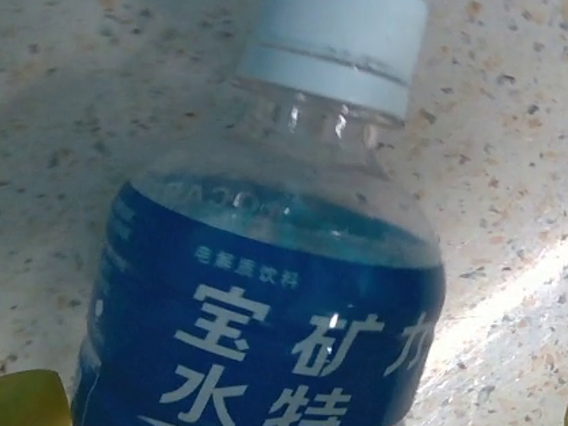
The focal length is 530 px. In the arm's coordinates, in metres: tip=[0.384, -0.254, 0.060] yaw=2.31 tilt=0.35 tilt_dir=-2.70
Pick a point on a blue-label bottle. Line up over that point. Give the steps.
Blue-label bottle: at (261, 384)
Spot straight below the gripper: (315, 400)
Offset right in the picture ≈ -0.010 m
Offset up in the picture ≈ 0.012 m
Picture right, in the arm's axes = (cos(yaw), sin(yaw)) = (cos(2.31), sin(2.31)) = (-0.674, 0.739)
Picture up, in the arm's axes = (-sin(yaw), cos(yaw)) = (-0.739, -0.674)
Move = offset right × picture right + offset up × picture up = -0.010 × (-0.674, 0.739) + 0.012 × (-0.739, -0.674) = (-0.002, -0.015) m
Target = tip + move = (0.384, -0.254) + (-0.002, -0.015) = (0.382, -0.269) m
Length of the move = √((-0.002)² + (-0.015)²) = 0.015 m
Lined up to begin with (within 0.02 m)? 0.015 < 0.02, so yes
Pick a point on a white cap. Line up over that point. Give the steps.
White cap: at (333, 31)
Spot straight below the gripper: (315, 400)
Offset right in the picture ≈ 0.002 m
Offset up in the picture ≈ 0.062 m
Picture right, in the arm's axes = (cos(yaw), sin(yaw)) = (cos(2.31), sin(2.31)) = (-0.674, 0.739)
Picture up, in the arm's axes = (-sin(yaw), cos(yaw)) = (-0.739, -0.674)
Move = offset right × picture right + offset up × picture up = 0.002 × (-0.674, 0.739) + 0.062 × (-0.739, -0.674) = (-0.047, -0.040) m
Target = tip + move = (0.384, -0.254) + (-0.047, -0.040) = (0.337, -0.294) m
Length of the move = √((-0.047)² + (-0.040)²) = 0.062 m
Lined up to begin with (within 0.02 m)? 0.062 ≥ 0.02, so no
